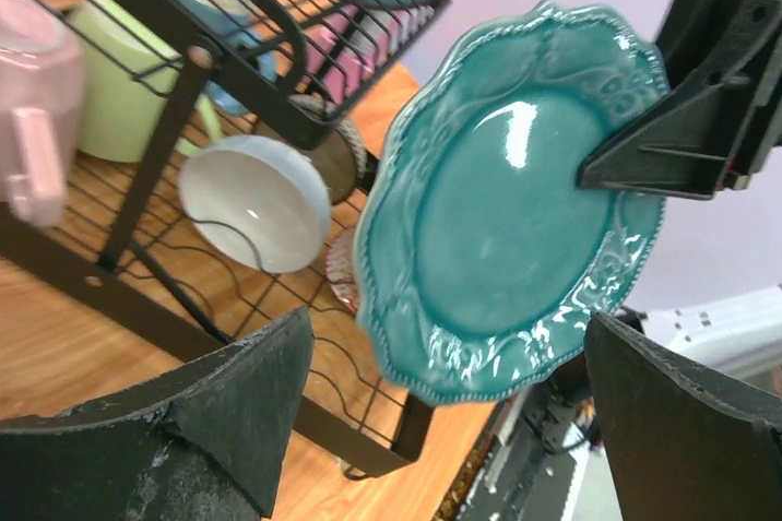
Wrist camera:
- Would a sideways shift to the camera's left take the gripper toward or away from the pink mug near <31, 50>?
- toward
- Suppose two copies of the pale-green mug near <125, 106> slid sideways at the same speed in opposite directions. Which way, right or left, is the one that exits the photo first going?
- left
- For the pale-green mug near <125, 106> to be deleted by the crop, which half of the frame should be trimmed off, left or right?
- left
- From the camera's view, to sweep the pink mug near <31, 50> away from the gripper, do you sweep to the right?
- no
